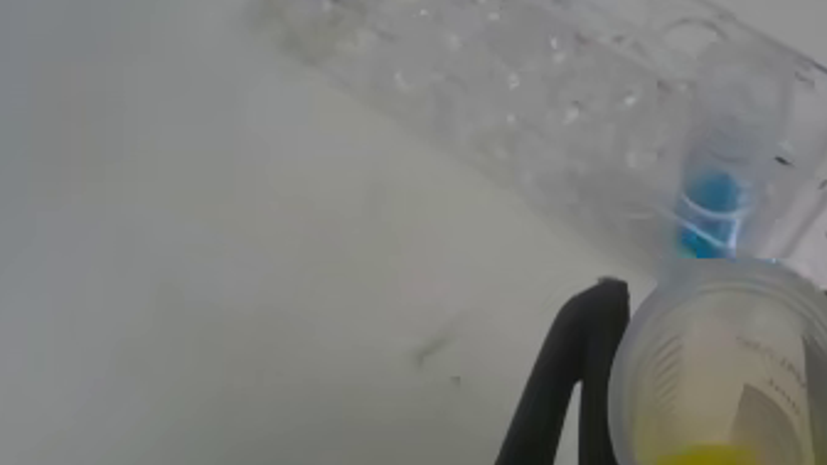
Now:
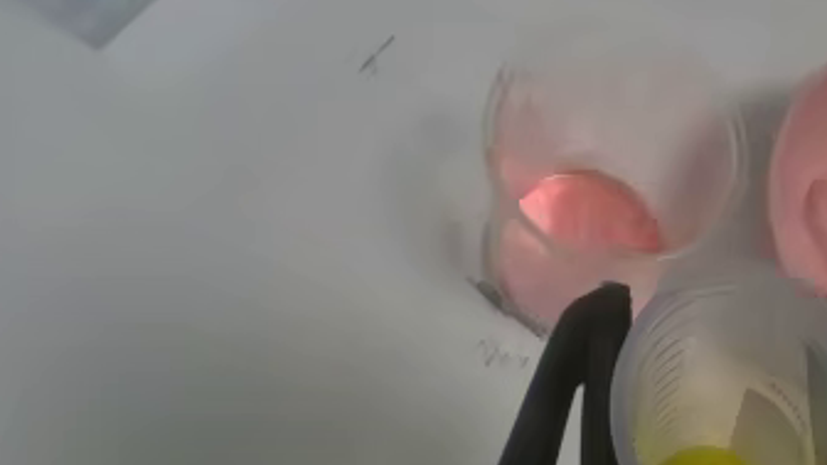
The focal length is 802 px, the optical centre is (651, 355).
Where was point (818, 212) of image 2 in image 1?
out of view
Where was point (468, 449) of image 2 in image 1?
out of view
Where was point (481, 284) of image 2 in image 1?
out of view
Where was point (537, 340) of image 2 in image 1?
out of view
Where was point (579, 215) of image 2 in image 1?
out of view
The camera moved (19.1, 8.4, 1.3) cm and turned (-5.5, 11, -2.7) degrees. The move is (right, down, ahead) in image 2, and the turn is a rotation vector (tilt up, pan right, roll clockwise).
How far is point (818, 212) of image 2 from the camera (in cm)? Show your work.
In image 1: out of view, so can't triangulate
Estimated depth ≈ 34.6 cm
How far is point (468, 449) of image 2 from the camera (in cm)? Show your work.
In image 1: out of view, so can't triangulate
Estimated depth ≈ 31.4 cm
